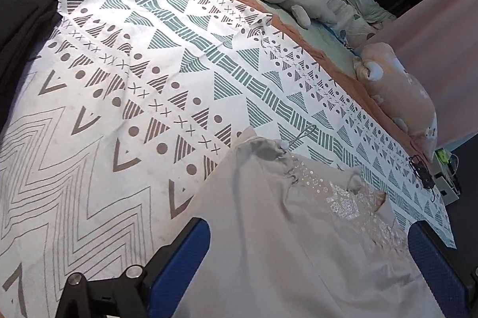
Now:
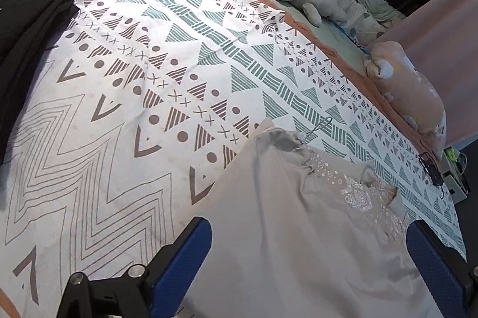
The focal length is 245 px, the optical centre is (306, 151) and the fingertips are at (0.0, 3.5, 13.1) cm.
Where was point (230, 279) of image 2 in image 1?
[210, 294]
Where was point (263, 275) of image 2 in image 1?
[244, 289]
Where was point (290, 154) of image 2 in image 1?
[273, 164]
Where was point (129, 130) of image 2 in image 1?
[108, 143]
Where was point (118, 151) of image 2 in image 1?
[97, 166]
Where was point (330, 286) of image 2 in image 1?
[312, 299]
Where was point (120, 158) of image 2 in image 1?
[98, 173]
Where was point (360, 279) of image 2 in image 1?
[345, 289]
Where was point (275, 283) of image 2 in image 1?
[256, 297]
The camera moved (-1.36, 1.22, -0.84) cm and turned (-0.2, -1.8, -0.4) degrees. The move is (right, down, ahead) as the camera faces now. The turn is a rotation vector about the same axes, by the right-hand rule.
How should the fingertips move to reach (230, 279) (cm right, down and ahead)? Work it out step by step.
Match in image 1: (210, 294)
Lens distortion: too large to triangulate
Estimated depth: about 20.3 cm
Right of the camera: about -7.2 cm
Down from the camera: about 12.2 cm
From the fingertips = (right, down, depth) - fingertips = (-7.2, 12.2, 20.3) - (0.0, 3.5, 13.1) = (-7.2, 8.7, 7.2) cm
Between the fingers? no
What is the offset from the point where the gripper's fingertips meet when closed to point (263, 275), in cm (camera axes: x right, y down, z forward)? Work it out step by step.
Match in image 1: (244, 289)
Lens distortion: too large to triangulate
Estimated depth: about 22.9 cm
Right of the camera: about -4.4 cm
Down from the camera: about 12.9 cm
From the fingertips = (right, down, depth) - fingertips = (-4.4, 12.9, 22.9) - (0.0, 3.5, 13.1) = (-4.4, 9.4, 9.8) cm
Between the fingers? no
